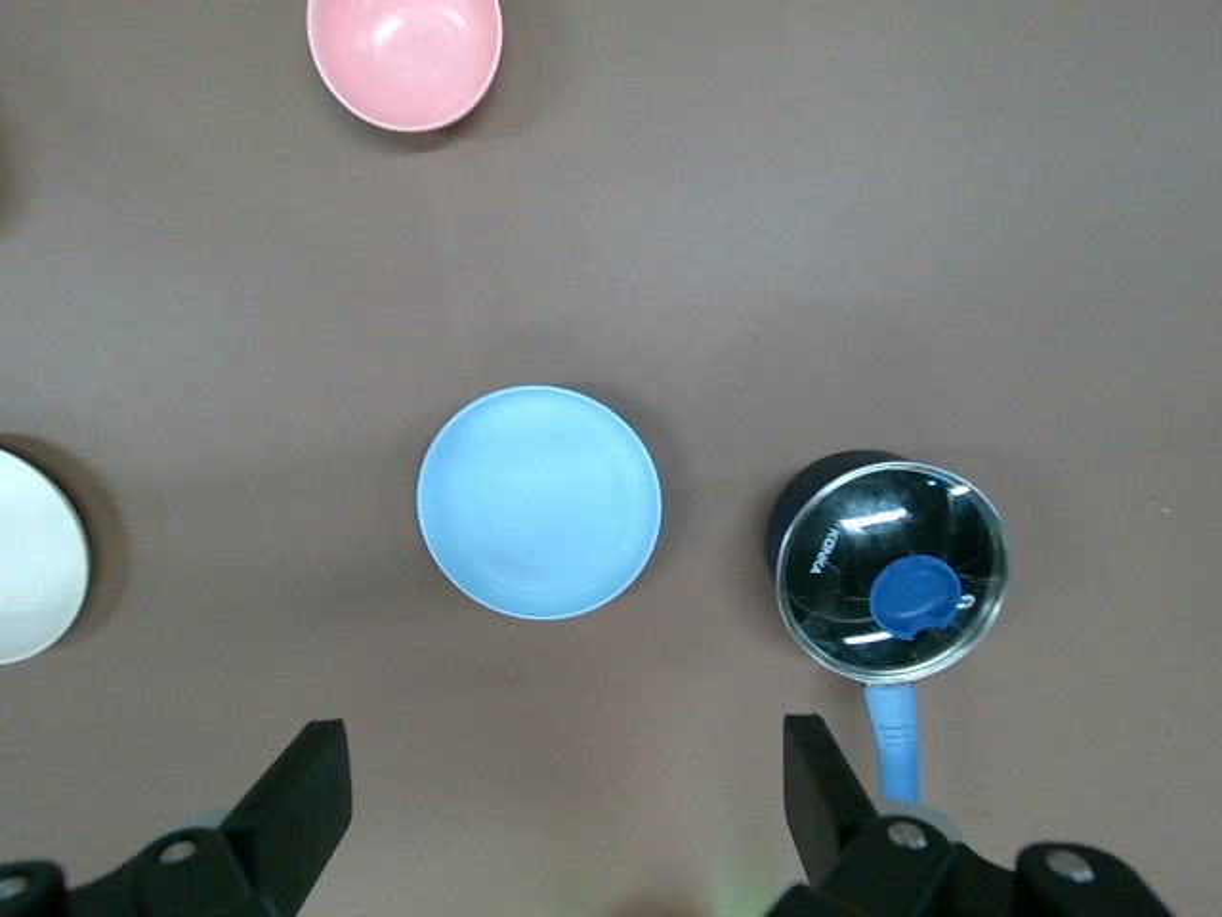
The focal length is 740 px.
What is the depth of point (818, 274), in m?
0.587
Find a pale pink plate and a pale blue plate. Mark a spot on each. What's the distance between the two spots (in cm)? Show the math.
Pale pink plate: at (409, 65), depth ~ 55.5 cm
Pale blue plate: at (541, 491), depth ~ 62.0 cm
Difference in the image plane ~ 33.8 cm
Depth difference = 62.0 - 55.5 = 6.5 cm
Distance = sqrt(difference in the image plane**2 + depth difference**2) = sqrt(33.8**2 + 6.5**2) = 34.4 cm
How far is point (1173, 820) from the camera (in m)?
0.670
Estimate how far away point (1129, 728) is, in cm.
65.5
